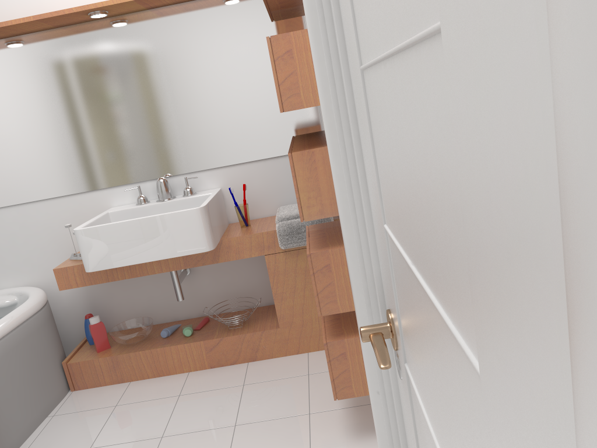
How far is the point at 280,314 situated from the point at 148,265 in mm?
740

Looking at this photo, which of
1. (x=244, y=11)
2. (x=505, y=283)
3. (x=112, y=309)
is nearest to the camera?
(x=505, y=283)

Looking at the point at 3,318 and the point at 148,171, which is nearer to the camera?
the point at 3,318

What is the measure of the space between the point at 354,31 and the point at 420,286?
33cm

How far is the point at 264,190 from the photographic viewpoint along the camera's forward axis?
9.74 feet

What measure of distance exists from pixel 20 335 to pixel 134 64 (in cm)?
152

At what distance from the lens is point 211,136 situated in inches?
114

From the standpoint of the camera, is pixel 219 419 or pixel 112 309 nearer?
pixel 219 419

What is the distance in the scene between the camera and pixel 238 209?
9.21ft

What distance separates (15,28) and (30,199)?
3.06 ft

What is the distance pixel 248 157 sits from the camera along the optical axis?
115 inches

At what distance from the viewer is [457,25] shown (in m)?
0.24

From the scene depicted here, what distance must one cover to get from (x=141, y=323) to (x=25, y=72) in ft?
5.06

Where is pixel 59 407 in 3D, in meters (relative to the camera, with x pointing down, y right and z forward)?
(0.97, -1.26, 2.73)

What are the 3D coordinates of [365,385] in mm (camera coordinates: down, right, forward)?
(611, 255, 1959)

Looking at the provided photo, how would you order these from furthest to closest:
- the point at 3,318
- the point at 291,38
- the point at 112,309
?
the point at 112,309
the point at 3,318
the point at 291,38

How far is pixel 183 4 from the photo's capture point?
2732 millimetres

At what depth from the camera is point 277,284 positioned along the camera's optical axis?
107 inches

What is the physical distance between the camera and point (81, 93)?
284 centimetres

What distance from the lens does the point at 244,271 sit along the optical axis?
309cm

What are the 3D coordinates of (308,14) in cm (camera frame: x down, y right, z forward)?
(-34, 2, 85)

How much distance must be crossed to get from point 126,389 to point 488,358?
2.82 metres

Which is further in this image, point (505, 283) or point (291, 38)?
point (291, 38)
